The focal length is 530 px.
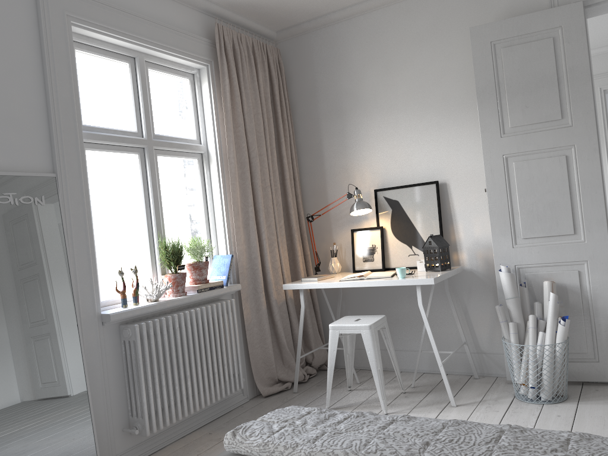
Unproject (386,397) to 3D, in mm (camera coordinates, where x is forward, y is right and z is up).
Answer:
(3435, 540, -1118)

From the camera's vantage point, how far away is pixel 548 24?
3.27 meters

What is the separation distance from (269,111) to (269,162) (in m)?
0.42

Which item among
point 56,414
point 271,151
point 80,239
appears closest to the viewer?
point 56,414

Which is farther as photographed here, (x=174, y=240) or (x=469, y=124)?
(x=469, y=124)

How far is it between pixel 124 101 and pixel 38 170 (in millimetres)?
824

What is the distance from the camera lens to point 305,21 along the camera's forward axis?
165 inches

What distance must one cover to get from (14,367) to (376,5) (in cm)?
330

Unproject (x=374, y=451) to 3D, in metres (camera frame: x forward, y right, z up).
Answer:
(1.26, 0.17, -0.54)

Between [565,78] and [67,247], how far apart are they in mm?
3029

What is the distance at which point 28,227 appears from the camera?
244 cm

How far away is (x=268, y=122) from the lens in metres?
4.08

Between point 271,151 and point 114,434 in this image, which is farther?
point 271,151

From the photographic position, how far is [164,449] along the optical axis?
116 inches

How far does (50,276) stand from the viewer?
2.49m

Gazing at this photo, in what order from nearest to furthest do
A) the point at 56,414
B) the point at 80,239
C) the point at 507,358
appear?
the point at 56,414 → the point at 80,239 → the point at 507,358

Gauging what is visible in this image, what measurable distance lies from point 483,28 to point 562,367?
2175 millimetres

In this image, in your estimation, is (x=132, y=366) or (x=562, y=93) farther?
(x=562, y=93)

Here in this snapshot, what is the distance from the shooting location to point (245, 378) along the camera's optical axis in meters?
3.68

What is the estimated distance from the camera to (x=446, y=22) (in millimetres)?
3684

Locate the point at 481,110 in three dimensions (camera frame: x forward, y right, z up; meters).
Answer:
(3.44, 1.16, 0.75)

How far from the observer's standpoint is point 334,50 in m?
4.15

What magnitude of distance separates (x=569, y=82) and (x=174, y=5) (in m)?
2.55
